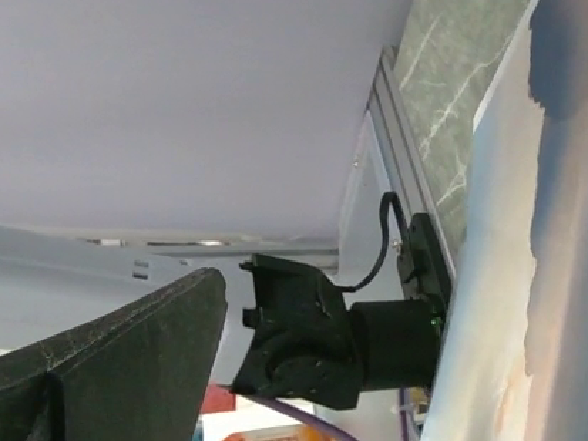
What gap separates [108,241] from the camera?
770mm

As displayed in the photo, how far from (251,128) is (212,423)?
1.192 ft

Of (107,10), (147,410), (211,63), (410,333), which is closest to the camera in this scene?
(147,410)

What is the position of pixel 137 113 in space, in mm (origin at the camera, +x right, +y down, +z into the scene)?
(-146, -104, 634)

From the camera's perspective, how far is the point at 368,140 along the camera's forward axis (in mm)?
644

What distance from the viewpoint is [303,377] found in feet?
1.296

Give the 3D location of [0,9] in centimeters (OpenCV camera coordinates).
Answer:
(-22.9, -17.0, 54.4)

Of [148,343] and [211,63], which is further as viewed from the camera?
[211,63]

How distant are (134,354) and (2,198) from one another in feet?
2.169

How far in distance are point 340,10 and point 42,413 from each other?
0.523 m

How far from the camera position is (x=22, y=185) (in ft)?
2.290

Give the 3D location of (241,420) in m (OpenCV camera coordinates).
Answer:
(-0.060, 0.243, 0.784)

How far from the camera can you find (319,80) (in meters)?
0.616

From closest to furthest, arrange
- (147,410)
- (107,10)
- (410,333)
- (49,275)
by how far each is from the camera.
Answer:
(147,410)
(49,275)
(410,333)
(107,10)

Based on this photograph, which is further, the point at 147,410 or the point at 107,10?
the point at 107,10

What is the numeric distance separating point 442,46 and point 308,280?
0.204 metres

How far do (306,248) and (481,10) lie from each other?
1.515 feet

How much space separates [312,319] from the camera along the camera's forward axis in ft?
1.294

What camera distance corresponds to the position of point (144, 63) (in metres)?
0.589

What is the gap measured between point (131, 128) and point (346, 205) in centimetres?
25.0

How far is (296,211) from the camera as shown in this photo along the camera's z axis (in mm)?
762

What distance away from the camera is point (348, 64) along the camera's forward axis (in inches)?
23.79

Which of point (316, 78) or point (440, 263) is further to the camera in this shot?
point (316, 78)
